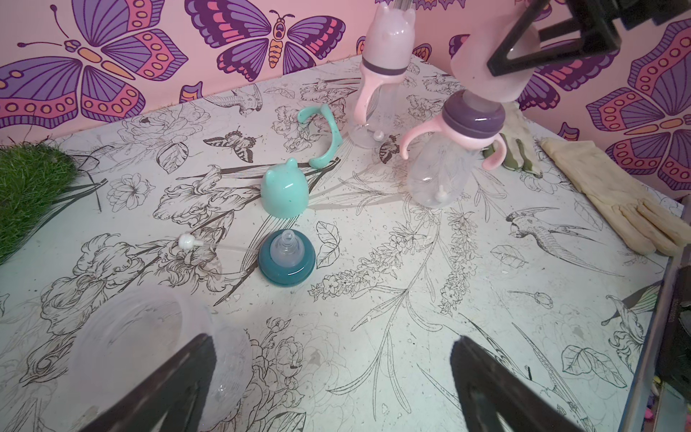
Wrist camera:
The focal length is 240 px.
> Is the tool tip left of the teal cap @ <285, 190>?
No
> How big a vertical shift, in the gripper frame, aims the gripper at the capped bottle @ <384, 75> in centimetres?
Up by 9.4 cm
> how far ahead of the gripper tips is the capped bottle @ <384, 75> along its axis
I need it in centimetres.
31.5 cm
